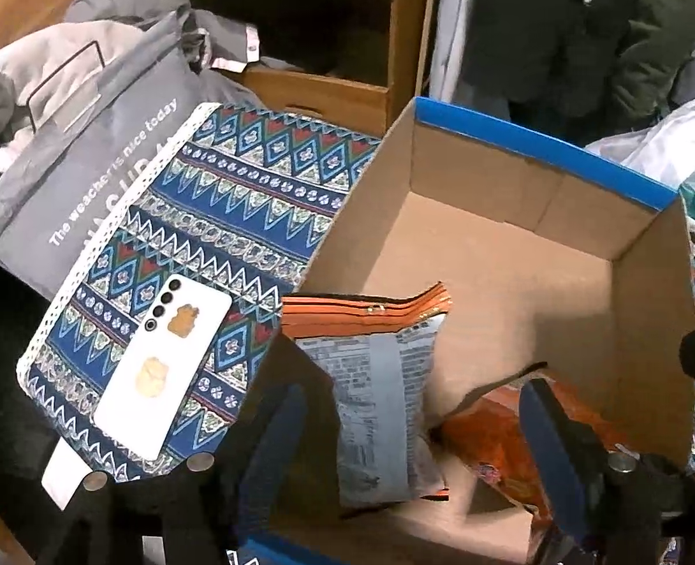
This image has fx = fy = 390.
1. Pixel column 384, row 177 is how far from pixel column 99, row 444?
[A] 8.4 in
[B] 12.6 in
[B]
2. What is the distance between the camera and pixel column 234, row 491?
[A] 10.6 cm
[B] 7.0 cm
[B]
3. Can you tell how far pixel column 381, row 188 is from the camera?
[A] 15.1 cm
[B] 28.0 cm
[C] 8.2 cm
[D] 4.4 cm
[B]
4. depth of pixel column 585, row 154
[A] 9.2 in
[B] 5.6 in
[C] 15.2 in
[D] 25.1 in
[A]
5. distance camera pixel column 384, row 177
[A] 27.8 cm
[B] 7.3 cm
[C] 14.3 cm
[A]
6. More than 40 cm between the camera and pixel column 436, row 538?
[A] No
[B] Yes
[A]
